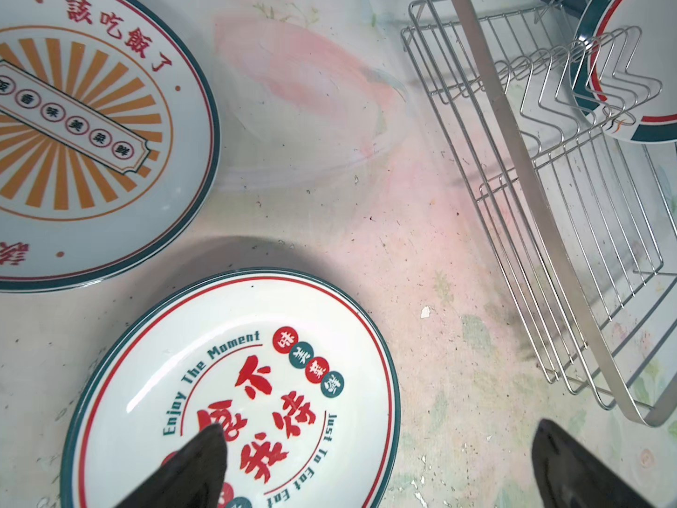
In this image, the dish rack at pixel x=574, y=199 sits on the gripper's right.
Projected onto the approach axis, the distance from the fingertips to the plate at pixel x=257, y=353 comes to 112 mm.
The left/right gap between the gripper fingers and the plate at pixel x=257, y=353 measures 84 mm to the left.
Along where the gripper points, the separation between its tips and the dish rack is 342 mm.
